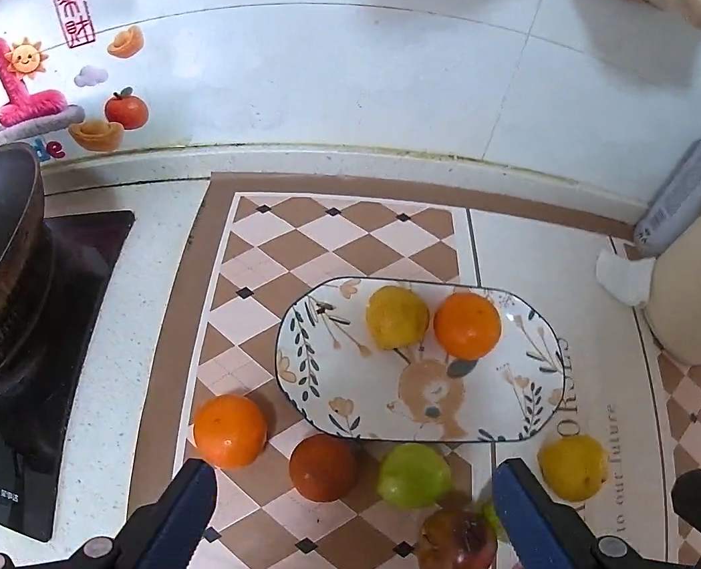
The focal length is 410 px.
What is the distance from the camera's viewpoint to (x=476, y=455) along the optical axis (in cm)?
34.0

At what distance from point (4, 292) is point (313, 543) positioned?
1.158 ft

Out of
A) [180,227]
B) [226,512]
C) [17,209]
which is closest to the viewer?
[226,512]

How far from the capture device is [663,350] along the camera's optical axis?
0.415m

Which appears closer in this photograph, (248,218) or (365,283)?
(365,283)

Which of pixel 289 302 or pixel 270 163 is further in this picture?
pixel 270 163

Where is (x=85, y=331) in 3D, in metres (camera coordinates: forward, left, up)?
(0.381, 0.291, -0.041)

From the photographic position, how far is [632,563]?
0.175 ft

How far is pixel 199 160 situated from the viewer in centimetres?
49.2

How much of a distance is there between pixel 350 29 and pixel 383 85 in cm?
7.7

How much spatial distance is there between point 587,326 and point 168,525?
47.7 centimetres

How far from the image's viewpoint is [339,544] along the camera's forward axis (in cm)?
29.2

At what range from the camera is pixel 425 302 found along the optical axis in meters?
0.403

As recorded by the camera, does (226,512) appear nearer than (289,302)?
Yes

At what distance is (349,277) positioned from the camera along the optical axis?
0.404 meters

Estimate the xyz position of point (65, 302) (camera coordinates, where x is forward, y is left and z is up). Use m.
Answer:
(0.399, 0.335, -0.007)

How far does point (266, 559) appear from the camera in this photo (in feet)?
0.918

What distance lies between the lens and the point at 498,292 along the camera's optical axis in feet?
1.334

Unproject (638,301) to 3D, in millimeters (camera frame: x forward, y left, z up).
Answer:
(432, -368, -7)

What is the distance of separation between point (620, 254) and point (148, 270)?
0.619 meters

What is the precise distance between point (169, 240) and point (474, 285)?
0.358m

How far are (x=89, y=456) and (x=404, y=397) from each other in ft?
1.035

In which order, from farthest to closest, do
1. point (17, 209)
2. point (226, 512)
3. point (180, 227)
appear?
1. point (180, 227)
2. point (17, 209)
3. point (226, 512)
